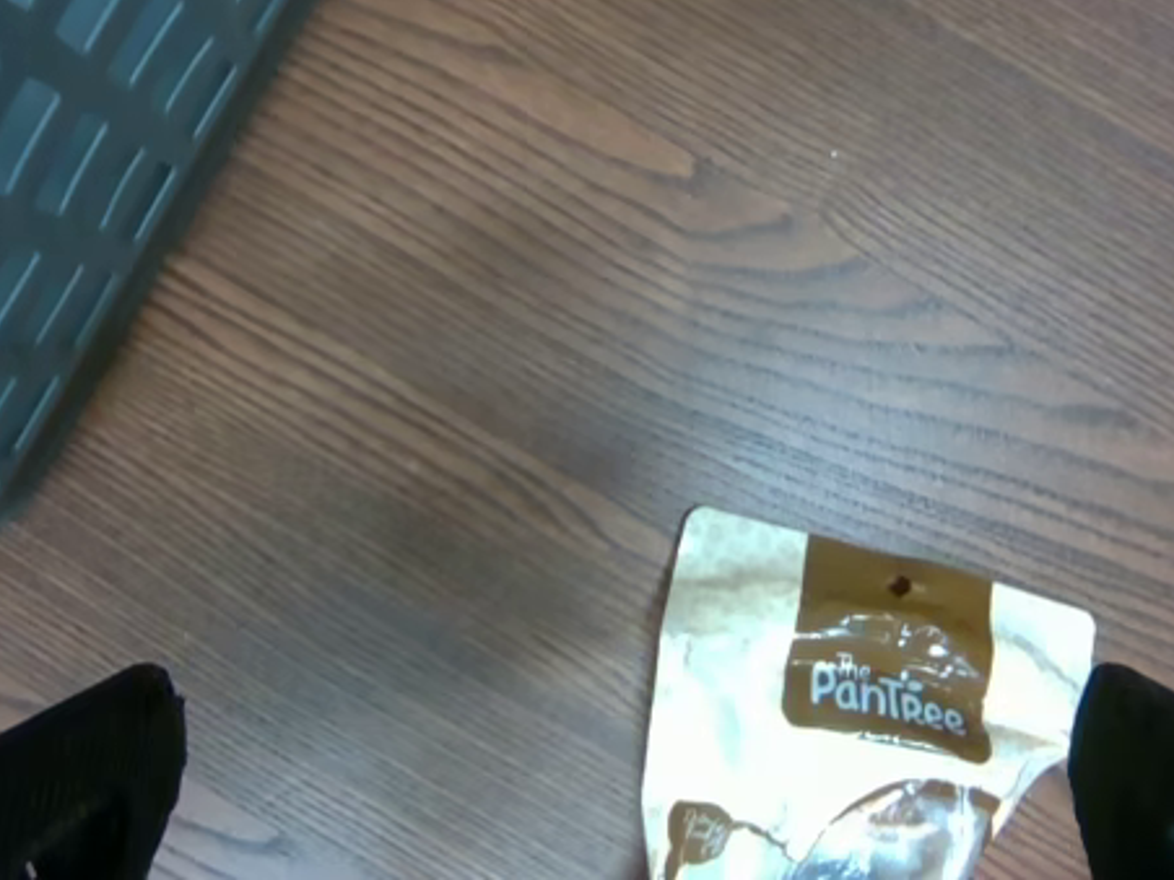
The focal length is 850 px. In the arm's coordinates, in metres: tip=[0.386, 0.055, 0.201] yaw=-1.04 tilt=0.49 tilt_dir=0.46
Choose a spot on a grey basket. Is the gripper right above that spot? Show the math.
Grey basket: at (24, 79)
Going straight down, the gripper lands at: (585, 528)
Gap right in the image ≈ -0.118 m
Gap up in the image ≈ 0.104 m
Image right, in the arm's axes = (cos(yaw), sin(yaw)) = (cos(-1.04), sin(-1.04)) = (0.506, -0.862)
Image up, in the arm's axes = (-sin(yaw), cos(yaw)) = (0.862, 0.506)
Move = gap right × image right + gap up × image up = -0.118 × (0.506, -0.862) + 0.104 × (0.862, 0.506) = (0.030, 0.154) m
New position = tip + move = (0.386, 0.055) + (0.030, 0.154) = (0.416, 0.209) m
Length of the move = √(0.030² + 0.154²) = 0.157 m
Lined up (within 0.02 m)? 0.157 ≥ 0.02, so no
